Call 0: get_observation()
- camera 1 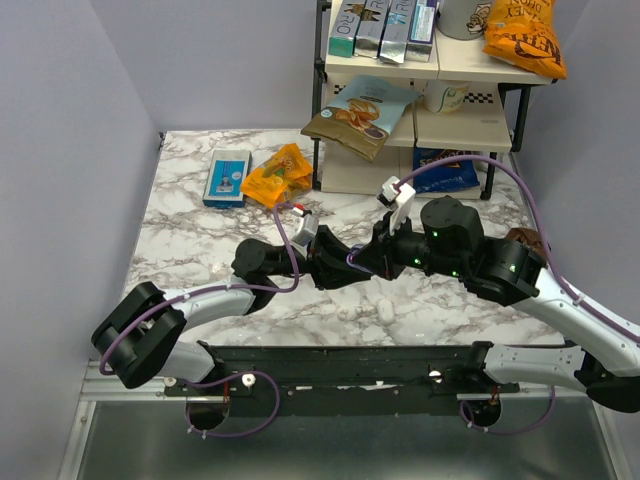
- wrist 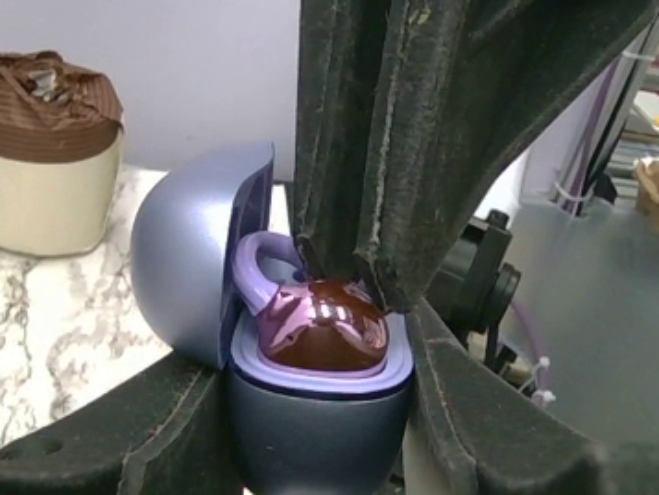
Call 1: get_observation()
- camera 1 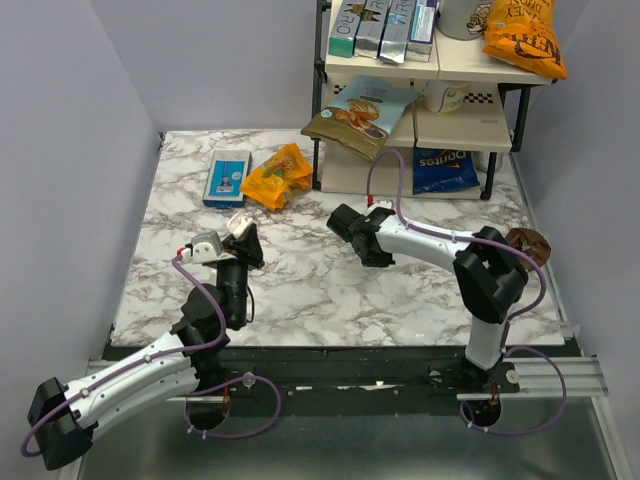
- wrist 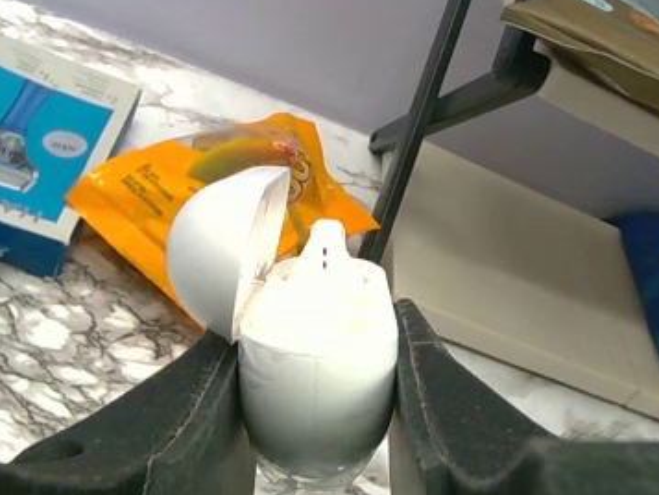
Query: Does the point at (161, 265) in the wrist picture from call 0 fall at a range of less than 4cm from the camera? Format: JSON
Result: {"result": false}
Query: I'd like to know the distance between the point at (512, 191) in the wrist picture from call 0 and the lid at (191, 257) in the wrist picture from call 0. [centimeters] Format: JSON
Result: {"result_cm": 36.4}
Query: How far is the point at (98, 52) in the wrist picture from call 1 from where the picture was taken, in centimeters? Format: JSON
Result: {"result_cm": 63.9}
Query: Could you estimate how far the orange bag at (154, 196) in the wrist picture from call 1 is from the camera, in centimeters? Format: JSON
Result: {"result_cm": 44.9}
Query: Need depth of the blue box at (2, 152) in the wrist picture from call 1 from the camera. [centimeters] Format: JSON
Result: {"result_cm": 46.4}
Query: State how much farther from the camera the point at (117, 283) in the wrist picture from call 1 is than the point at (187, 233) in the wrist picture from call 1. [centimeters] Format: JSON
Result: {"result_cm": 36.3}
